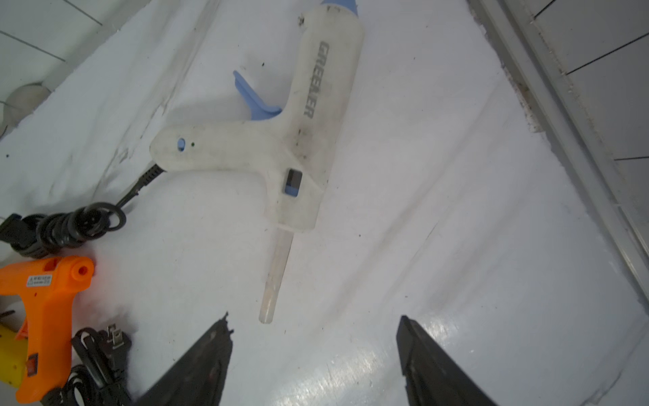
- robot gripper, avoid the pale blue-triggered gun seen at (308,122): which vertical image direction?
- Down.
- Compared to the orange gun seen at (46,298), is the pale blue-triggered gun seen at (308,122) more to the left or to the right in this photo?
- Right.
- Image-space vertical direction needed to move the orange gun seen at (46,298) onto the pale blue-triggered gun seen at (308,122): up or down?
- Up.
